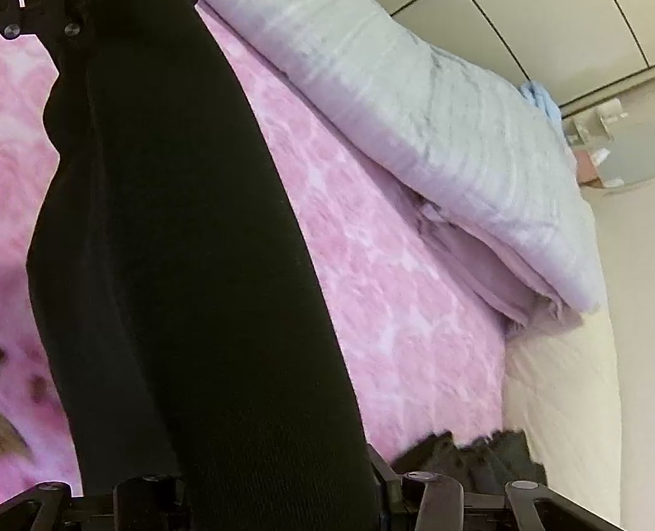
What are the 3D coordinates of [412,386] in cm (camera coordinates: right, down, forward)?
(15.1, 20.7, 79.3)

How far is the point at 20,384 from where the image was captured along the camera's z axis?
0.332 meters

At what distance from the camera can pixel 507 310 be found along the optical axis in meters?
1.058

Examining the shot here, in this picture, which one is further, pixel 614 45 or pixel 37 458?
pixel 614 45

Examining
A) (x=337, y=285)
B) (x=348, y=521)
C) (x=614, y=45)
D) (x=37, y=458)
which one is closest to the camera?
(x=348, y=521)

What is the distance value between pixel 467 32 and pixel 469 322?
4.766 feet

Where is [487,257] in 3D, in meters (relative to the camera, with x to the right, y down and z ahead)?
(0.356, -0.025, 1.004)

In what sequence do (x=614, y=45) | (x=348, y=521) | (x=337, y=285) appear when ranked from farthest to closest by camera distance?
1. (x=614, y=45)
2. (x=337, y=285)
3. (x=348, y=521)

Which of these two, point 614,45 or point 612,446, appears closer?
point 612,446

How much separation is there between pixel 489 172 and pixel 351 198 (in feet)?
0.949

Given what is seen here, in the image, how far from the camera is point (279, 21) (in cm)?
81.0

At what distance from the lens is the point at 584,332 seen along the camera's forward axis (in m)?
1.047

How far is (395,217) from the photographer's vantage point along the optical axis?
97.1 cm

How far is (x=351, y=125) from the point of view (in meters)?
0.908

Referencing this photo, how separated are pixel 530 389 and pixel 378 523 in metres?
1.073

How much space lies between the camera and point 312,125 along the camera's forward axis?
34.56 inches

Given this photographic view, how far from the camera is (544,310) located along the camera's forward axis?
3.458 ft

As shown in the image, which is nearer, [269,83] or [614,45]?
[269,83]

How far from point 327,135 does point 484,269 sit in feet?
1.472

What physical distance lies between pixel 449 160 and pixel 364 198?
18.5 centimetres

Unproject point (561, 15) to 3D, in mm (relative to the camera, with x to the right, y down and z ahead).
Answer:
(1059, -1151, 1690)

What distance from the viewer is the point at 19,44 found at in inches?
17.39

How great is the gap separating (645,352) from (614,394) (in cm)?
25.3
